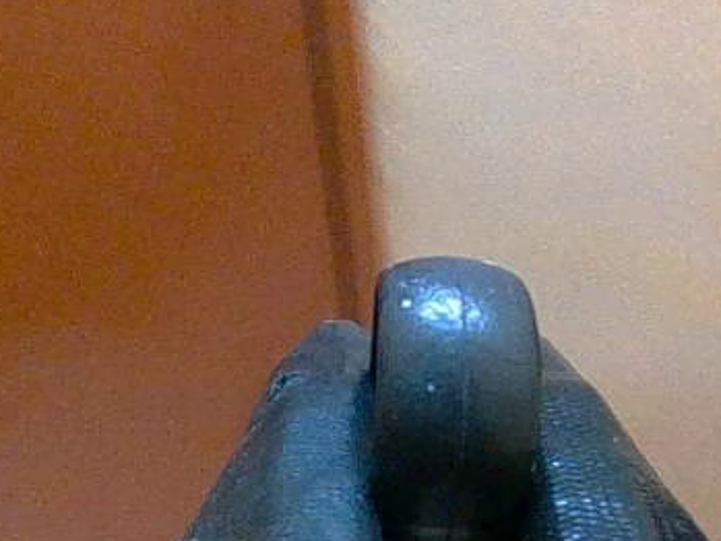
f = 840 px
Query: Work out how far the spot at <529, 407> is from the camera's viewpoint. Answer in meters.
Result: 0.067 meters
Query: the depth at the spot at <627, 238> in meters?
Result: 0.650 meters
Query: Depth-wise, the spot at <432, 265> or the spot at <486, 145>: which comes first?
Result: The spot at <432, 265>
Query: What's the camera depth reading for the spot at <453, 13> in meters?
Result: 0.610 meters
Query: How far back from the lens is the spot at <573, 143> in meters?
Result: 0.628 meters
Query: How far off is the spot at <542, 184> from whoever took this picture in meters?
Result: 0.650 meters
